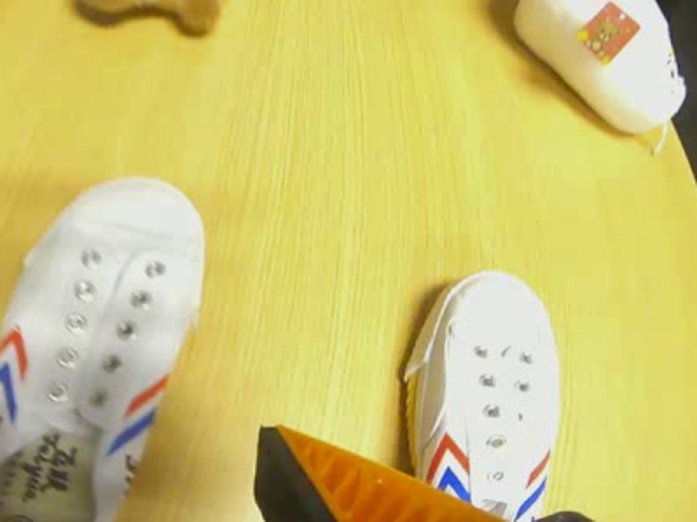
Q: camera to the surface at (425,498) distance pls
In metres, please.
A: 0.12 metres
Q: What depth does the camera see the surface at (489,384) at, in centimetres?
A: 27 centimetres
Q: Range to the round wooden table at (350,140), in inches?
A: 15 inches
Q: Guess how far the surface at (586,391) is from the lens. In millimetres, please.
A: 343 millimetres
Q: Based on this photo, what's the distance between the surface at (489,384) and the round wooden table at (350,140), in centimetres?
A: 21 centimetres
